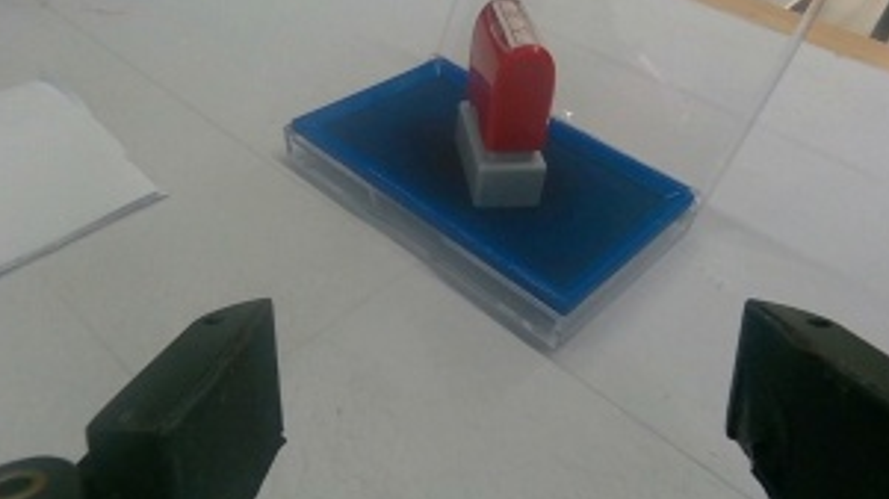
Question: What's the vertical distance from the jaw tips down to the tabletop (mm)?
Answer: 71 mm

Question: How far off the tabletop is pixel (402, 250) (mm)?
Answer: 0 mm

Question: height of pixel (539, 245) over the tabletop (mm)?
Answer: 16 mm

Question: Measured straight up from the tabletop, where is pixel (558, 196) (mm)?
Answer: 16 mm

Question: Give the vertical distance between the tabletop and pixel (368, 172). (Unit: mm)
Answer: 16 mm

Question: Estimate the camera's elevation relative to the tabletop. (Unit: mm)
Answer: 157 mm

